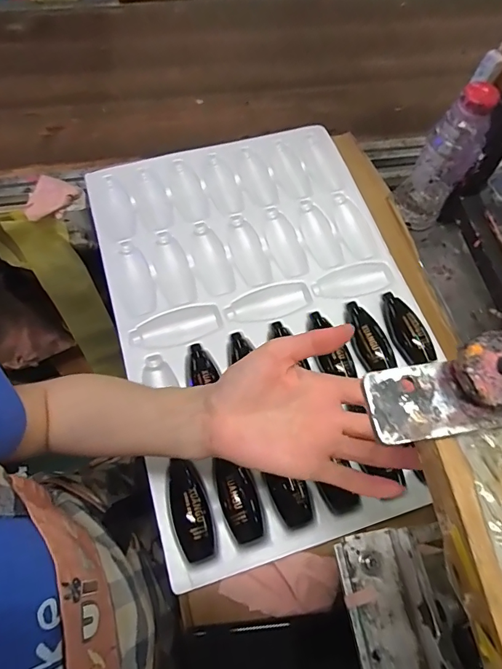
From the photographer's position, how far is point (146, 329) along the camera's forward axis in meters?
0.526

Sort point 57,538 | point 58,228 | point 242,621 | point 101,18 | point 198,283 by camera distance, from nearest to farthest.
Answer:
point 57,538 < point 242,621 < point 198,283 < point 58,228 < point 101,18

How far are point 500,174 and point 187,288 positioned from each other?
0.450 meters

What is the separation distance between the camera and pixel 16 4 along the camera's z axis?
93.0 cm

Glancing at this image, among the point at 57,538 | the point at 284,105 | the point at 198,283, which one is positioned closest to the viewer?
the point at 57,538

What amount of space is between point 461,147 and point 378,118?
38.2 cm

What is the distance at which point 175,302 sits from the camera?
53.7 centimetres

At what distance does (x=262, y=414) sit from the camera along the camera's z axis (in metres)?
0.287

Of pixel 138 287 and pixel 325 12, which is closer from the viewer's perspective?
pixel 138 287

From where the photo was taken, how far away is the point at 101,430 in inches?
13.84

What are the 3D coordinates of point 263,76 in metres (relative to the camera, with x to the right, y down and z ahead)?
(0.025, -0.502, 0.838)

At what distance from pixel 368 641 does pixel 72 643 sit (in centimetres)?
18.7

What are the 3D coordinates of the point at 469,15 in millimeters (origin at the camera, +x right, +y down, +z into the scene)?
(493, -721, 975)

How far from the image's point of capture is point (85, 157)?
747 mm

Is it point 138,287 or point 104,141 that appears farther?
point 104,141

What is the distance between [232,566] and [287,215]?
1.429 ft

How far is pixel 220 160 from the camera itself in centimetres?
64.2

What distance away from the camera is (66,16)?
92.5 cm

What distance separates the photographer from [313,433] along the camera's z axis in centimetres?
28.1

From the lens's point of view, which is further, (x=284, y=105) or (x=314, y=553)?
(x=284, y=105)

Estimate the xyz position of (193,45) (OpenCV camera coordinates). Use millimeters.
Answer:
(-121, -605, 904)

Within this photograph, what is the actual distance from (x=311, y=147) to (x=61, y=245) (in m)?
0.448

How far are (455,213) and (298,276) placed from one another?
25.1cm
